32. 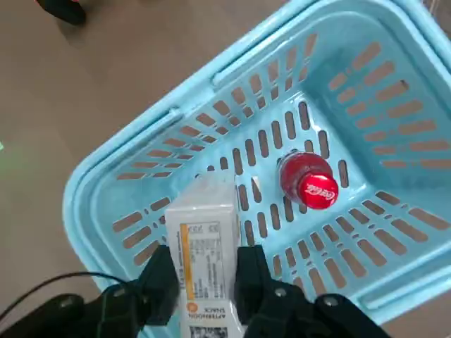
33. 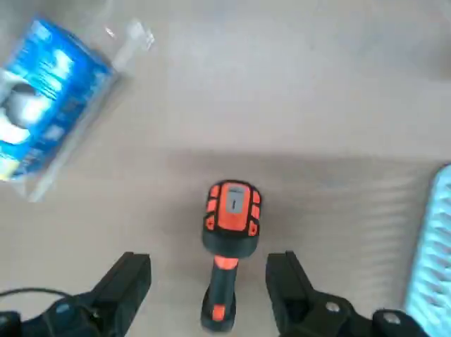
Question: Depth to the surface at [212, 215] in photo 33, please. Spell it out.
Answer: Thirty-three centimetres.

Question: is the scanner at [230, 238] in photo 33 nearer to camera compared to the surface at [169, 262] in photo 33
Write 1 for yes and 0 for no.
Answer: 1

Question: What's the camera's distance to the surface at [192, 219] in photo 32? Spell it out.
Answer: Twelve centimetres.

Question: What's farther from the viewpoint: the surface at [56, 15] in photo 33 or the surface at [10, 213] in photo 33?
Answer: The surface at [10, 213] in photo 33.

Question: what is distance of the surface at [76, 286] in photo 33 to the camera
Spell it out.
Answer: Forty-four centimetres.

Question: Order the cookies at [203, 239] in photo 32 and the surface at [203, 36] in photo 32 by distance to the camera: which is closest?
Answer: The cookies at [203, 239] in photo 32.

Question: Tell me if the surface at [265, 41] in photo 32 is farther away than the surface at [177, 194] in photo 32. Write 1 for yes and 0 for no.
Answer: 0

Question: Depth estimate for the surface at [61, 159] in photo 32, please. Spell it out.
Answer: Forty-three centimetres.

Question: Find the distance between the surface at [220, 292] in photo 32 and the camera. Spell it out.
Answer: Thirteen centimetres.

